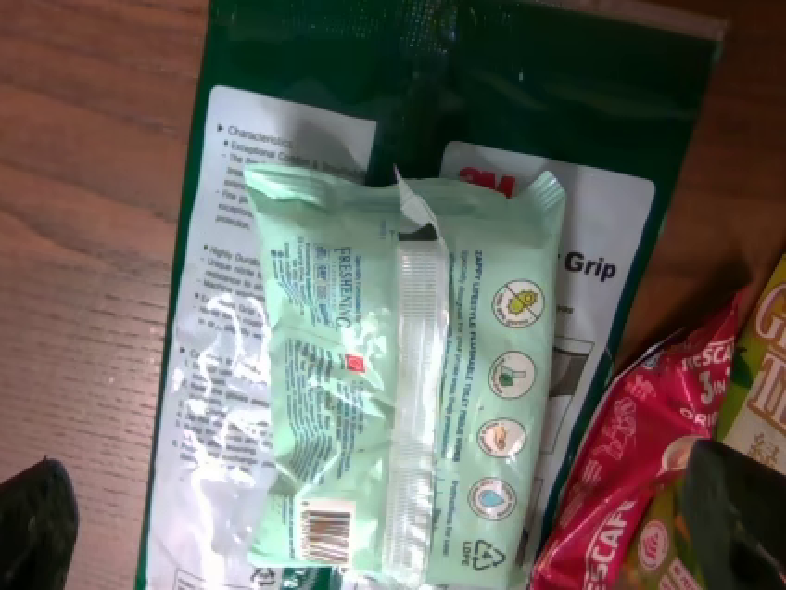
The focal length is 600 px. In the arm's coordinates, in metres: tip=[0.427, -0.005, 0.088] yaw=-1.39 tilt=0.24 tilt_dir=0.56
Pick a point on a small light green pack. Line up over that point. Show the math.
Small light green pack: at (410, 266)
Spot straight below the gripper: (387, 373)
Gap right in the image ≈ 0.005 m
Gap up in the image ≈ 0.029 m
Image right, in the arm's axes = (cos(yaw), sin(yaw)) = (cos(-1.39), sin(-1.39)) = (0.180, -0.984)
Image up, in the arm's axes = (-sin(yaw), cos(yaw)) = (0.984, 0.180)
Move = gap right × image right + gap up × image up = 0.005 × (0.180, -0.984) + 0.029 × (0.984, 0.180) = (0.029, 0.000) m
Target = tip + move = (0.427, -0.005) + (0.029, 0.000) = (0.456, -0.005) m
Distance to move = √(0.029² + 0.000²) = 0.029 m
Lined up already (within 0.02 m)? 0.029 ≥ 0.02, so no
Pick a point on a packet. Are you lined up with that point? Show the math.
Packet: at (660, 403)
Spot straight below the gripper: (387, 373)
Gap right in the image ≈ 0.077 m
Gap up in the image ≈ -0.014 m
Image right, in the arm's axes = (cos(yaw), sin(yaw)) = (cos(-1.39), sin(-1.39)) = (0.180, -0.984)
Image up, in the arm's axes = (-sin(yaw), cos(yaw)) = (0.984, 0.180)
Move = gap right × image right + gap up × image up = 0.077 × (0.180, -0.984) + (-0.014) × (0.984, 0.180) = (0.000, -0.078) m
Target = tip + move = (0.427, -0.005) + (0.000, -0.078) = (0.427, -0.083) m
Distance to move = √(0.000² + (-0.078)²) = 0.078 m
Lined up (within 0.02 m)? 0.078 ≥ 0.02, so no
